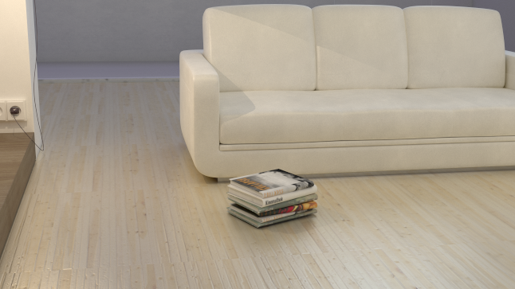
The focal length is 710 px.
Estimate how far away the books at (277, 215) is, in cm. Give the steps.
Endpoints: (227, 208), (316, 210)
Actual size ~ 39.8 cm
Size in pixels = sqrt((316 - 227)**2 + (210 - 208)**2) = 89 px
Depth = focal length * actual size / size in pixels = 710 * 39.8 / 89 = 317.5 cm
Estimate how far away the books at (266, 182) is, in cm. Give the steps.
Endpoints: (229, 180), (313, 185)
Actual size ~ 37.3 cm
Size in pixels = sqrt((313 - 229)**2 + (185 - 180)**2) = 84 px
Depth = focal length * actual size / size in pixels = 710 * 37.3 / 84 = 315.3 cm
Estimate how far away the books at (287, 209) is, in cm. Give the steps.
Endpoints: (257, 216), (317, 203)
Actual size ~ 27.3 cm
Size in pixels = sqrt((317 - 257)**2 + (216 - 203)**2) = 61 px
Depth = focal length * actual size / size in pixels = 710 * 27.3 / 61 = 317.8 cm
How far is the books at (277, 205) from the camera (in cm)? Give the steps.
Endpoints: (228, 198), (316, 198)
Actual size ~ 39.8 cm
Size in pixels = 316 - 228 = 88 px
Depth = focal length * actual size / size in pixels = 710 * 39.8 / 88 = 321.1 cm
